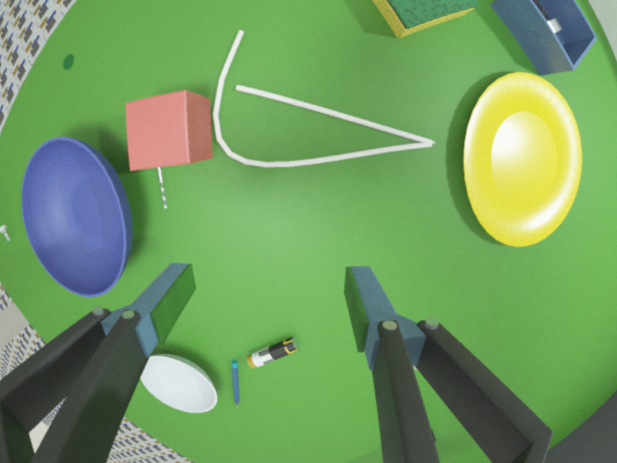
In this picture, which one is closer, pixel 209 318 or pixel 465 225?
pixel 465 225

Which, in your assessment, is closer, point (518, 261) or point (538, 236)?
point (538, 236)

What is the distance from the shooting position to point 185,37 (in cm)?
21.3

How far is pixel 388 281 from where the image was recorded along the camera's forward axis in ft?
0.962

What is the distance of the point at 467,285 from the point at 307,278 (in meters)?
0.190

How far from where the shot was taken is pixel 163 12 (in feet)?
0.661

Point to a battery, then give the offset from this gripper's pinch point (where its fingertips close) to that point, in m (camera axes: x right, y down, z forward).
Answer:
(273, 352), offset (-0.021, 0.117, 0.173)

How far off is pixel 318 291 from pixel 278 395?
0.185 metres

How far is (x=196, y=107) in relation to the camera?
0.204 meters

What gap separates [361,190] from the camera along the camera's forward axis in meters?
0.263

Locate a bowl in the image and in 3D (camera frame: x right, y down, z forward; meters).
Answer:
(76, 216), at (-0.284, -0.018, 0.266)

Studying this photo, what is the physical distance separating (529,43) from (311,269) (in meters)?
0.350

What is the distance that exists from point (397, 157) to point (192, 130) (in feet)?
0.600

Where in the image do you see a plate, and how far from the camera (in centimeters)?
(522,159), 24.4 centimeters

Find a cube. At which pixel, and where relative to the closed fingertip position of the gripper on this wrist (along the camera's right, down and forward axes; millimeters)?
(169, 130), offset (-87, -100, 58)

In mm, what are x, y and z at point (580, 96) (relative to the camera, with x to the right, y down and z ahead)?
(355, -174, 216)

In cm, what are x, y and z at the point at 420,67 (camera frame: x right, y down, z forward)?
(10.7, -15.6, 22.4)

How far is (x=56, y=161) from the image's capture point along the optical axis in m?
0.226

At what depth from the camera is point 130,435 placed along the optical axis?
1.651m

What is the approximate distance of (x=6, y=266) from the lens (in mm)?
299

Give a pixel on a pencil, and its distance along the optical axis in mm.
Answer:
(235, 381), 335 mm

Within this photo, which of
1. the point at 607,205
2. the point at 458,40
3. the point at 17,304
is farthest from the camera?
the point at 17,304
